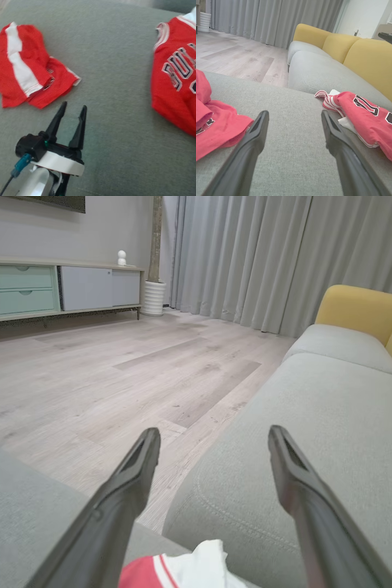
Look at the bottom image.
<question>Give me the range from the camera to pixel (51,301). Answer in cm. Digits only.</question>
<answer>202.9</answer>
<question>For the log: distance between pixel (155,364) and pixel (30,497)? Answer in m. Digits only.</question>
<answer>1.508</answer>
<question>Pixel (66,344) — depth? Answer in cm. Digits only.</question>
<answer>195.0</answer>
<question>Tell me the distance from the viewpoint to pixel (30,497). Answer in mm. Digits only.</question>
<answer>335</answer>
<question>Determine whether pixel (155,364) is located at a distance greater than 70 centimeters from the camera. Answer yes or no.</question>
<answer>Yes.</answer>
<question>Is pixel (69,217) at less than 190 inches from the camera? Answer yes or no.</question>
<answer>Yes.</answer>
